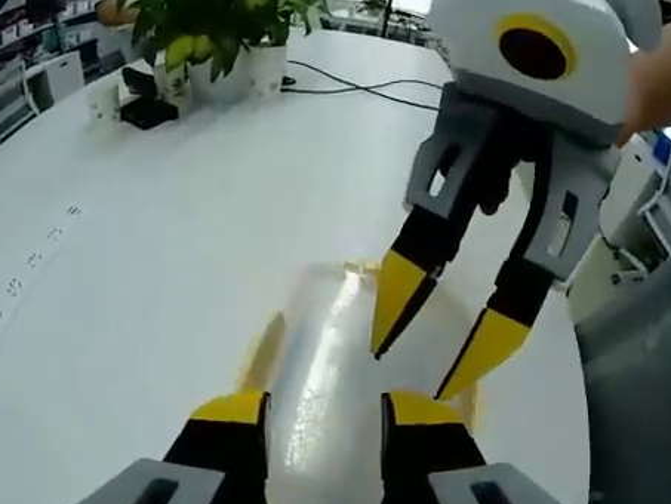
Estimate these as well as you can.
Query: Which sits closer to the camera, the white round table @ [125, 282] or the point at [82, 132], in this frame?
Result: The white round table @ [125, 282]
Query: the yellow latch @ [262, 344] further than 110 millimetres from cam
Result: Yes
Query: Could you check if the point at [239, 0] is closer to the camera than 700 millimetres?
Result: Yes
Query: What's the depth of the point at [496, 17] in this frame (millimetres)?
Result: 64 millimetres
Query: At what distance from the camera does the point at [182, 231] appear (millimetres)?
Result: 288 millimetres
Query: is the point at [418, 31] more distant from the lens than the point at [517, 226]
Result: Yes
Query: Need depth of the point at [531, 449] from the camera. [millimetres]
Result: 177 millimetres
